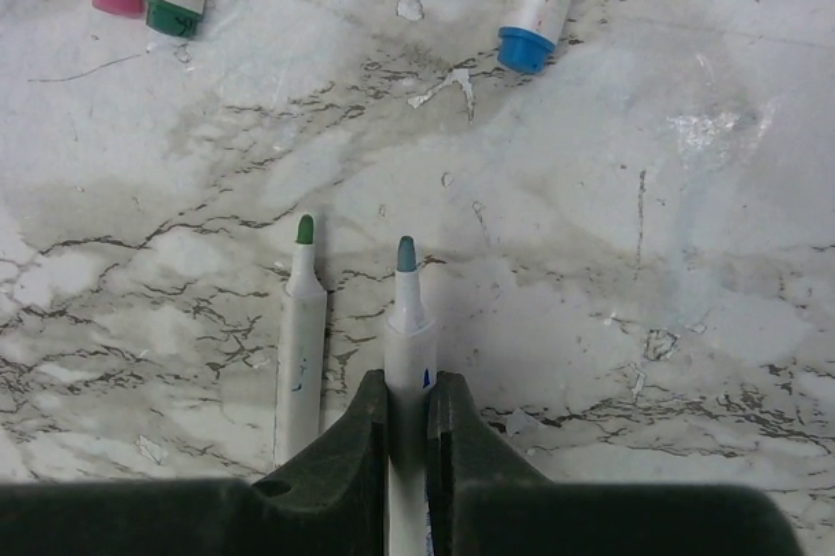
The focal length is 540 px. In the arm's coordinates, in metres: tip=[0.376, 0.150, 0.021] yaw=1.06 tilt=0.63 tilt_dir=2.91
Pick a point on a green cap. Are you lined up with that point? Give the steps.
Green cap: pixel (169, 18)
Where the gripper would land if lowered straight down: (420, 375)
Offset right in the picture: about -0.058 m
Offset up in the picture: about 0.091 m
Picture right, in the arm's axes = (cos(yaw), sin(yaw)) = (cos(1.06), sin(1.06)) = (0.489, 0.872)
Picture up, in the arm's axes = (-sin(yaw), cos(yaw)) = (-0.872, 0.489)
Move = offset right * picture right + offset up * picture up = -0.058 * (0.489, 0.872) + 0.091 * (-0.872, 0.489) = (-0.108, -0.006) m
Goal = tip + move = (0.376, 0.150) + (-0.108, -0.006) = (0.268, 0.144) m
Length of the move = sqrt((-0.108)^2 + (-0.006)^2) = 0.108 m
Lined up (within 0.02 m)? 0.108 >= 0.02, so no
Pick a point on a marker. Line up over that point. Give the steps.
Marker: pixel (304, 306)
Where the gripper would land if lowered straight down: (420, 375)
Offset right in the picture: about -0.029 m
Offset up in the picture: about 0.021 m
Picture right, in the arm's axes = (cos(yaw), sin(yaw)) = (cos(1.06), sin(1.06)) = (0.489, 0.872)
Picture up, in the arm's axes = (-sin(yaw), cos(yaw)) = (-0.872, 0.489)
Move = offset right * picture right + offset up * picture up = -0.029 * (0.489, 0.872) + 0.021 * (-0.872, 0.489) = (-0.032, -0.015) m
Goal = tip + move = (0.376, 0.150) + (-0.032, -0.015) = (0.344, 0.135) m
Length of the move = sqrt((-0.032)^2 + (-0.015)^2) = 0.035 m
Lined up before the move (within 0.02 m)? 0.035 >= 0.02, so no
